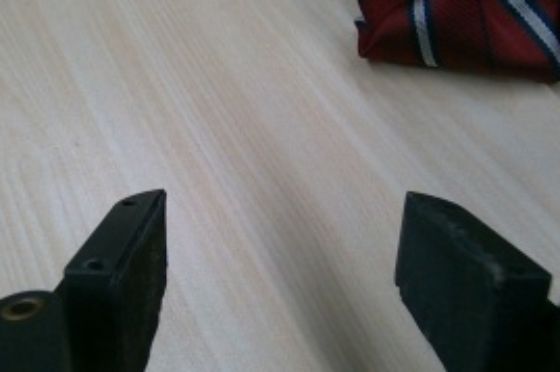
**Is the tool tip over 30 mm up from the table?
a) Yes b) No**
a)

